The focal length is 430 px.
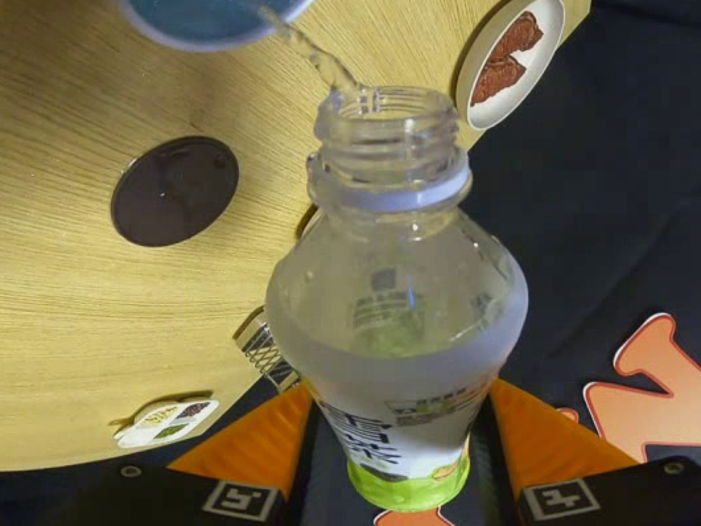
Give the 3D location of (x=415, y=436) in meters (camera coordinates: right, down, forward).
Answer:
(0.016, 0.055, 0.108)

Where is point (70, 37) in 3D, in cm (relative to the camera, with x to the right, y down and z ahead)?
(-14.9, -11.9, 15.6)

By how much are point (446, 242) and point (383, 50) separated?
323mm

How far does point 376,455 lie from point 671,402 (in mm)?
582

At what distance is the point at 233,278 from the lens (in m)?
0.481

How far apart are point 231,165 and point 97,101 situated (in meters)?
0.140

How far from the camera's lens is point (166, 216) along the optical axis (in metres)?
0.321

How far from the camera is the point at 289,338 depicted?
94mm

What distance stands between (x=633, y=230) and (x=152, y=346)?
657 mm

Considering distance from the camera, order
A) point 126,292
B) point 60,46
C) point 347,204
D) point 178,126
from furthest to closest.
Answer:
point 126,292, point 178,126, point 60,46, point 347,204

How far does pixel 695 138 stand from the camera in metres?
0.492

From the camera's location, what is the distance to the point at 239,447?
0.353ft

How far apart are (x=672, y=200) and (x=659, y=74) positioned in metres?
0.261

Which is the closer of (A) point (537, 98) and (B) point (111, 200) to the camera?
(B) point (111, 200)

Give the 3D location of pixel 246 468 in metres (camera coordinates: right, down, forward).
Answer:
(-0.028, 0.061, 0.098)

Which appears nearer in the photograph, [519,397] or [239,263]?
[519,397]

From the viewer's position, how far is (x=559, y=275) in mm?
555

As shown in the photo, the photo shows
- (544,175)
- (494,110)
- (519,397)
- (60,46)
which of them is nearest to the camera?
(519,397)

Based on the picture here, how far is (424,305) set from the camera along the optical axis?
84 millimetres

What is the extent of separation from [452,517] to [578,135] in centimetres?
73.1

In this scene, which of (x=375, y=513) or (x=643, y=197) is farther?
(x=375, y=513)

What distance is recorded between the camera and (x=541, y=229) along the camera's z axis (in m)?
0.573

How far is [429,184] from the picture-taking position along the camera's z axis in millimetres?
76
